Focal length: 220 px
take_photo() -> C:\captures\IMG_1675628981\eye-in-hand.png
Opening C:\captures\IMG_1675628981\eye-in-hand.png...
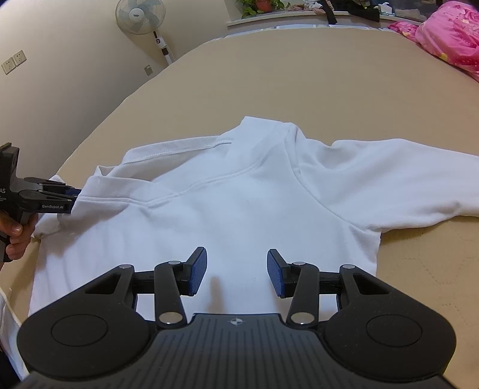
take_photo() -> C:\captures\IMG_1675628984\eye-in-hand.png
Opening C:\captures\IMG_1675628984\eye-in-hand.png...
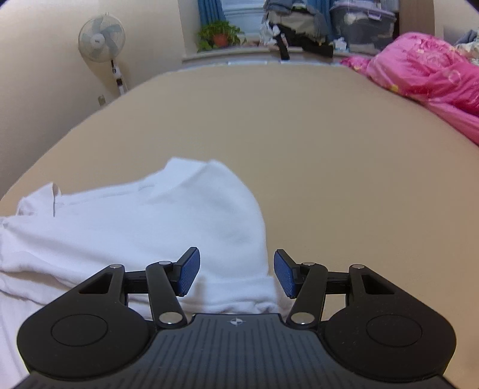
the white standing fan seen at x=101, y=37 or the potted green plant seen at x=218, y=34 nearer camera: white standing fan
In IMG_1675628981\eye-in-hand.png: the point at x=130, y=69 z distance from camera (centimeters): 151.0
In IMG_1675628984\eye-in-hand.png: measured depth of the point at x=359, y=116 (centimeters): 45.9
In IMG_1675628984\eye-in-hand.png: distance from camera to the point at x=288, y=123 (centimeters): 42.7
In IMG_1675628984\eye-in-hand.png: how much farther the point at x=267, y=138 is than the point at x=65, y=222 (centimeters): 13.8
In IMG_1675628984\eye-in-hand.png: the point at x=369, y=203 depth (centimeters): 24.3
